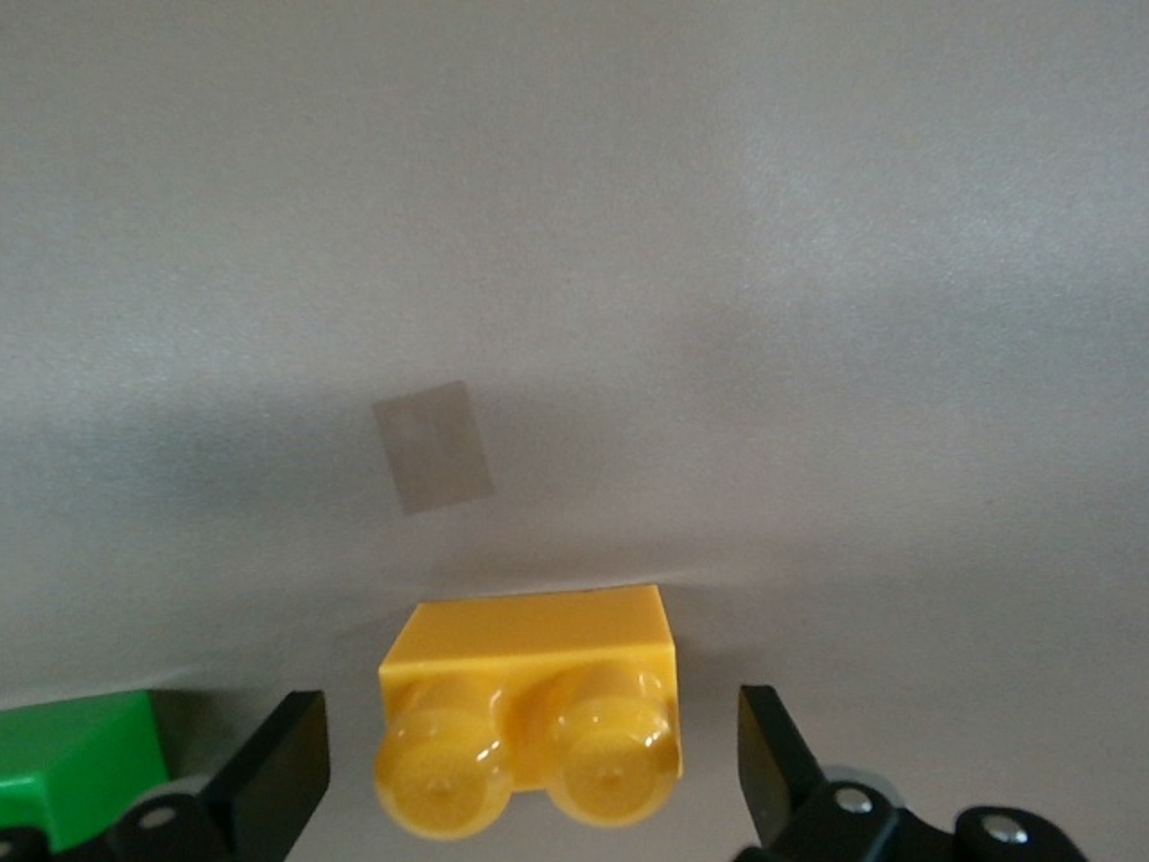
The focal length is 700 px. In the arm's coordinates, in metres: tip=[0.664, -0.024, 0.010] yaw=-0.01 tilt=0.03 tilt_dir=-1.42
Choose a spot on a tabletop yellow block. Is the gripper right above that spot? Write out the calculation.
Tabletop yellow block: pixel (534, 706)
Where the gripper would land: (536, 701)
Gap right in the picture ≈ 0.001 m
Gap up in the picture ≈ 0.010 m
Picture right, in the arm's axes = (cos(yaw), sin(yaw)) = (cos(-0.01), sin(-0.01)) = (1.000, -0.010)
Picture up, in the arm's axes = (-sin(yaw), cos(yaw)) = (0.010, 1.000)
Move = gap right · picture right + gap up · picture up = 0.001 · (1.000, -0.010) + 0.010 · (0.010, 1.000) = (0.001, 0.010) m
New position = tip + move = (0.664, -0.024) + (0.001, 0.010) = (0.665, -0.014) m
Distance to move = √(0.001² + 0.010²) = 0.010 m
Lined up (within 0.02 m)? 0.010 < 0.02, so yes
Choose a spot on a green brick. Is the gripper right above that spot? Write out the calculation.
Green brick: pixel (78, 771)
Where the gripper would land: (536, 701)
Gap right in the picture ≈ -0.101 m
Gap up in the picture ≈ -0.008 m
Picture right, in the arm's axes = (cos(yaw), sin(yaw)) = (cos(-0.01), sin(-0.01)) = (1.000, -0.010)
Picture up, in the arm's axes = (-sin(yaw), cos(yaw)) = (0.010, 1.000)
Move = gap right · picture right + gap up · picture up = -0.101 · (1.000, -0.010) + (-0.008) · (0.010, 1.000) = (-0.101, -0.007) m
New position = tip + move = (0.664, -0.024) + (-0.101, -0.007) = (0.563, -0.031) m
Distance to move = √((-0.101)² + (-0.007)²) = 0.101 m
Lined up (within 0.02 m)? 0.101 ≥ 0.02, so no
